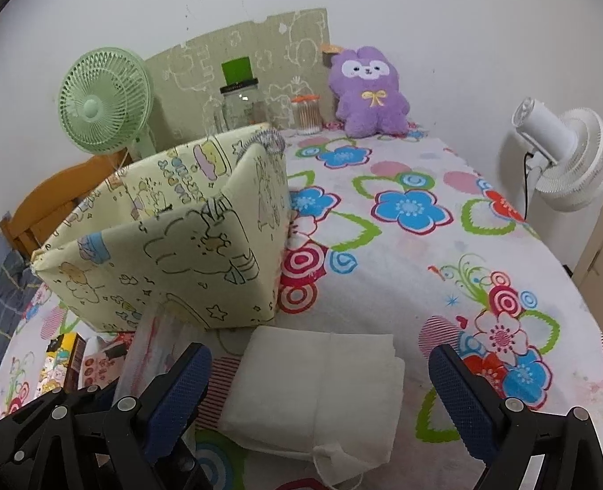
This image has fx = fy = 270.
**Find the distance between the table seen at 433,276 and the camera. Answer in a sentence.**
It's 18.2cm away.

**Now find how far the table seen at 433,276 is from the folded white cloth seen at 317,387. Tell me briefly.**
Straight line: 12.0cm.

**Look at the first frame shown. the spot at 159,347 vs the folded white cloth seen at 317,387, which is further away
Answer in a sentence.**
The spot at 159,347 is more distant.

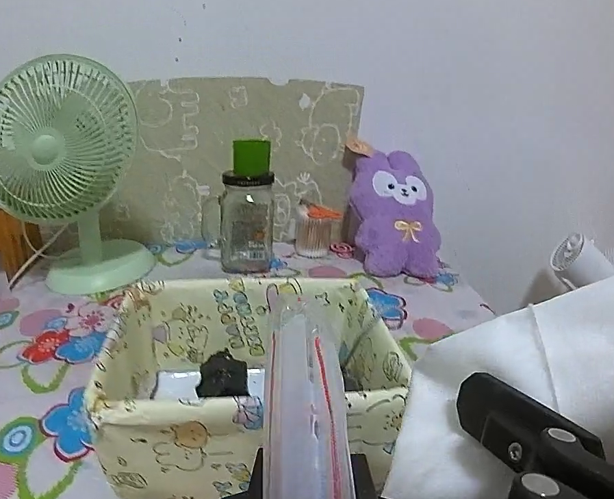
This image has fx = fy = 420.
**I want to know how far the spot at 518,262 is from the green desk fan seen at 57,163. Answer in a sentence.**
It comes to 85.6cm.

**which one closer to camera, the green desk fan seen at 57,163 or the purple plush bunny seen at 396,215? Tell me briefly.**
The green desk fan, it seems.

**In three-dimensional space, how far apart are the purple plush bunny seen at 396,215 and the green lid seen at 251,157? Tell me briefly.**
About 22.7cm.

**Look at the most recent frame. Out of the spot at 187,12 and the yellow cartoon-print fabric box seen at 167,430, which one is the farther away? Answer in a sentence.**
It's the spot at 187,12.

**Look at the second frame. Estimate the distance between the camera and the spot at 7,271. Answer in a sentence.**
That's 62.0cm.

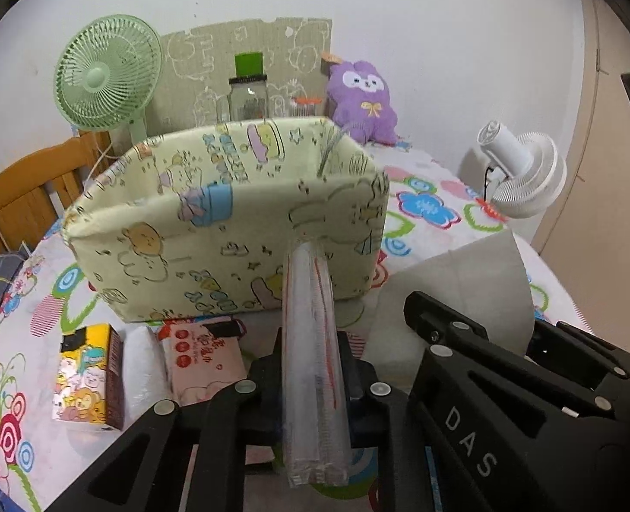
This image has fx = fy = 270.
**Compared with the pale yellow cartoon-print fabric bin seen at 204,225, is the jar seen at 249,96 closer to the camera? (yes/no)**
no

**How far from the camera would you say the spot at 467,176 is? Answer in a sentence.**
It's about 75.9cm away.

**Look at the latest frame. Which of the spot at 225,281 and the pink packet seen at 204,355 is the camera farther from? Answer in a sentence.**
The spot at 225,281 is more distant.

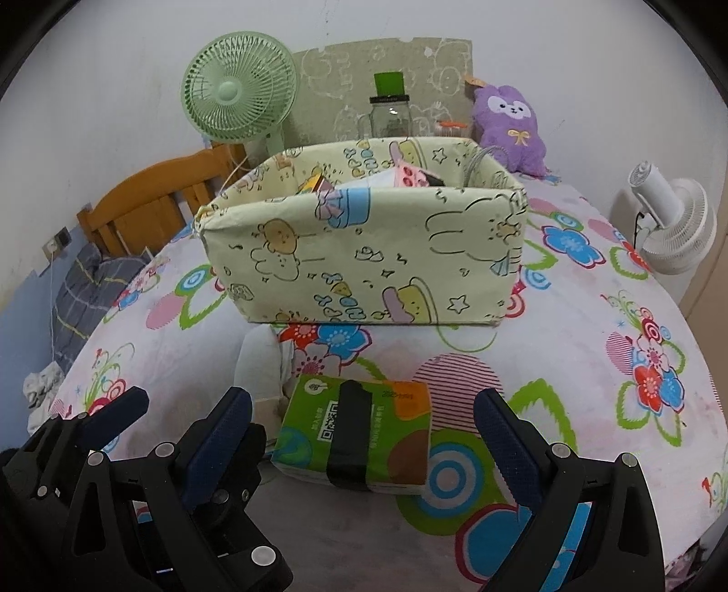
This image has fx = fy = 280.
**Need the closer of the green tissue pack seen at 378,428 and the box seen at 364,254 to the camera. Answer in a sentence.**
The green tissue pack is nearer the lens.

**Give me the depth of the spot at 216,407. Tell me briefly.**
9.0cm.

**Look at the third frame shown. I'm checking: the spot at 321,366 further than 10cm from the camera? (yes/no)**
no

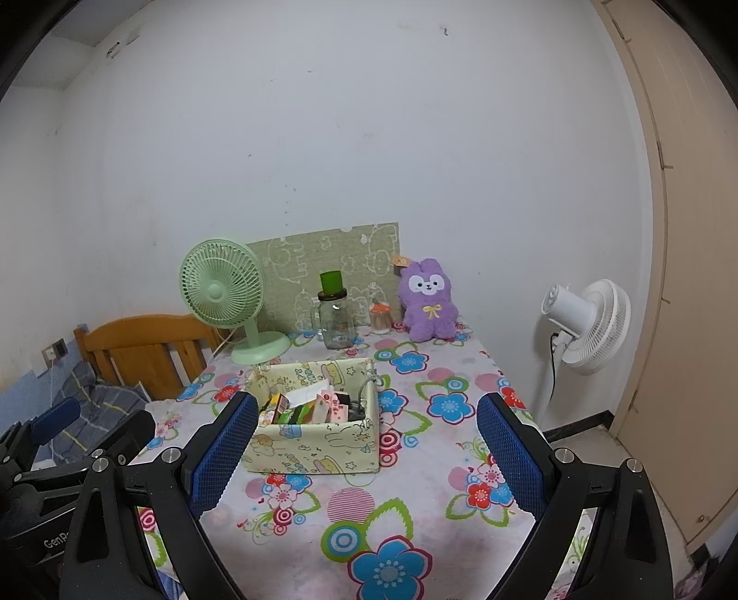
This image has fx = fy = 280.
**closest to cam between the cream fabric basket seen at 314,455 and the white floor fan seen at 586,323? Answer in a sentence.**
Pretty sure it's the cream fabric basket.

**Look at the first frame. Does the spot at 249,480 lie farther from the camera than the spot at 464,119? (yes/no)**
no

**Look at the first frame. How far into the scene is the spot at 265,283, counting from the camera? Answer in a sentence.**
It's about 15.7cm away.

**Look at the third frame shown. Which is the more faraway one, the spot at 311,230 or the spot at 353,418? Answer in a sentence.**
That would be the spot at 311,230.

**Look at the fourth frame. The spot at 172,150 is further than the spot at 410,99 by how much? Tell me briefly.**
Just about 10.0cm.

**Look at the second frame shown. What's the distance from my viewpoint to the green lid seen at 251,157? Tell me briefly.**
55.8cm.

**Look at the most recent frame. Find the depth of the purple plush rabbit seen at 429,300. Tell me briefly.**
Approximately 67.4cm.

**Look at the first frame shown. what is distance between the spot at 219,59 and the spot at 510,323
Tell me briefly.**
66.9cm or so.

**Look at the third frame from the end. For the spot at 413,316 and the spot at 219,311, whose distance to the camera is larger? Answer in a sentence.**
I think the spot at 219,311.

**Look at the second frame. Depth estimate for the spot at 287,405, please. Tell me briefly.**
About 8.8cm.

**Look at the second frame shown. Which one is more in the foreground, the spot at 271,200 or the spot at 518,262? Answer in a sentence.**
The closer one is the spot at 271,200.

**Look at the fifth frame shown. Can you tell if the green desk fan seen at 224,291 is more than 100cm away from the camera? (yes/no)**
no

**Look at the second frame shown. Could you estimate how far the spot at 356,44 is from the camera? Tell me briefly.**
Around 64.3cm.

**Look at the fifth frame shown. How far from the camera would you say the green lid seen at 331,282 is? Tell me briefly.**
65.6cm or so.

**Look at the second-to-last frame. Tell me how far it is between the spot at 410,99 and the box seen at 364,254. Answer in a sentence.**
That's roughly 54.1cm.

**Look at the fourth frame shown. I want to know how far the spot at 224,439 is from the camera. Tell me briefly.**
About 8.3cm.

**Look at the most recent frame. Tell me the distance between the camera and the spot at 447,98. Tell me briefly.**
59.6cm or so.

